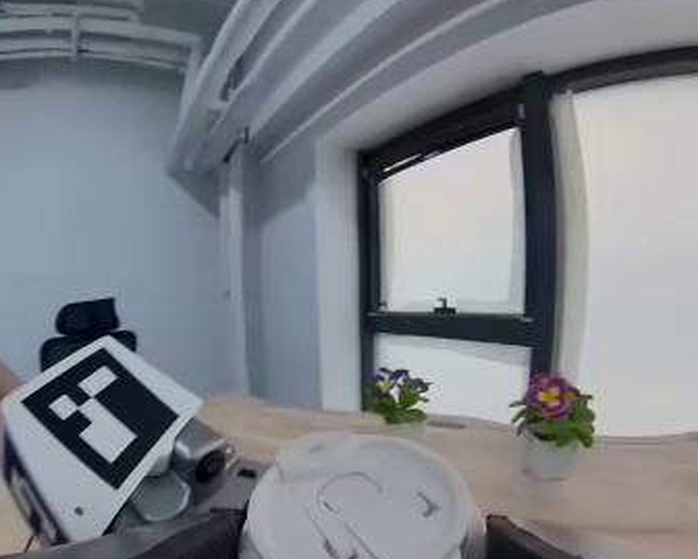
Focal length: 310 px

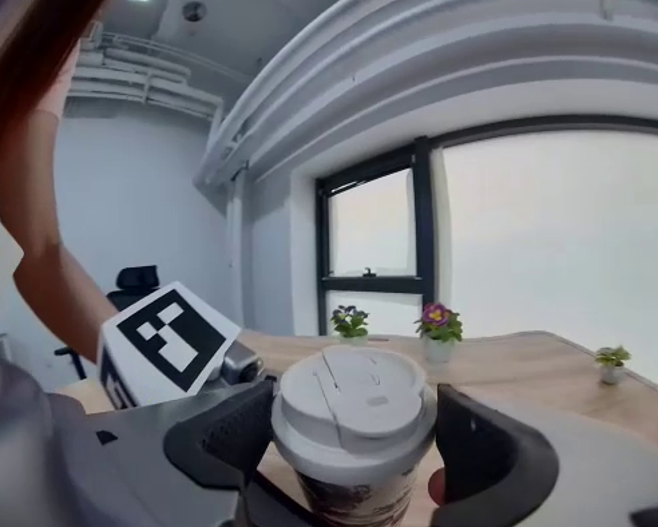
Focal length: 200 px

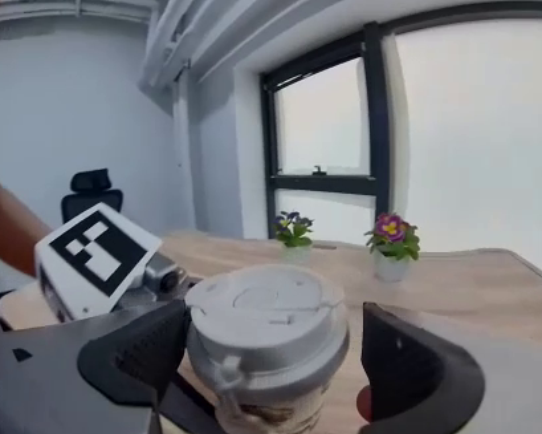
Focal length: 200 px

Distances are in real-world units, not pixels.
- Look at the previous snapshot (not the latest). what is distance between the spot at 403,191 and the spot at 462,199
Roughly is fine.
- ~0.38 m
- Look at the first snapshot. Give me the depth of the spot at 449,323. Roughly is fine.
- ~1.31 m
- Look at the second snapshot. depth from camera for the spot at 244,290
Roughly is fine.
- ~1.96 m
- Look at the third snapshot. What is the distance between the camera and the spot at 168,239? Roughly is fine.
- ~0.79 m
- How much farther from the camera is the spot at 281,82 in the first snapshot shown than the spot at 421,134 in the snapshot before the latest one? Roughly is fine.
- 0.30 m
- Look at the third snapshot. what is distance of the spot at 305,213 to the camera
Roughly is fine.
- ~1.51 m
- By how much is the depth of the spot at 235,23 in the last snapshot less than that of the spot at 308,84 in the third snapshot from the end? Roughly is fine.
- 0.46 m
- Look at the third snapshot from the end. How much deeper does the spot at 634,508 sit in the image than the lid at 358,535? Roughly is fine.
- ~0.18 m
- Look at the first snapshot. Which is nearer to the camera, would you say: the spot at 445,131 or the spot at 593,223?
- the spot at 593,223
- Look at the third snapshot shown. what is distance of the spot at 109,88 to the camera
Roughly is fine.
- ~1.46 m
